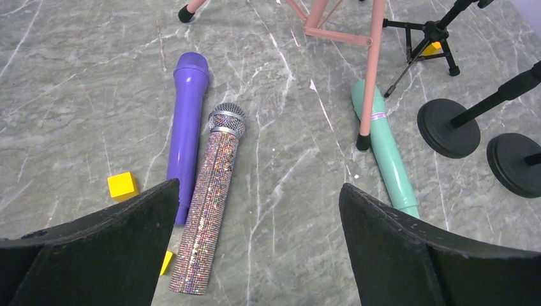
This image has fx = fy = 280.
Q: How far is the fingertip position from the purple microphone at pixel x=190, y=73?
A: 269 mm
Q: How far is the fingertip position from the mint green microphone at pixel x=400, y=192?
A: 296 mm
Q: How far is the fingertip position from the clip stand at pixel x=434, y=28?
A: 449 mm
